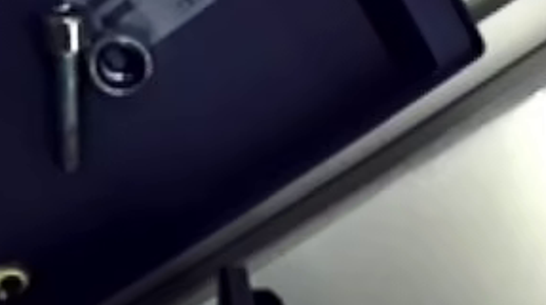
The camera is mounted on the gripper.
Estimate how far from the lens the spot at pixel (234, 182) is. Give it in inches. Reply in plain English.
The distance between the lens and the spot at pixel (234, 182) is 9.0in.
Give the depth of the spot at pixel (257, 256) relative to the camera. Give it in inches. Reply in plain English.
The image puts the spot at pixel (257, 256) at a depth of 9.5in.
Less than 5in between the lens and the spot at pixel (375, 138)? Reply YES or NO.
NO.
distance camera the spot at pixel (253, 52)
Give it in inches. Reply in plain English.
The camera sees the spot at pixel (253, 52) at a depth of 8.5in.
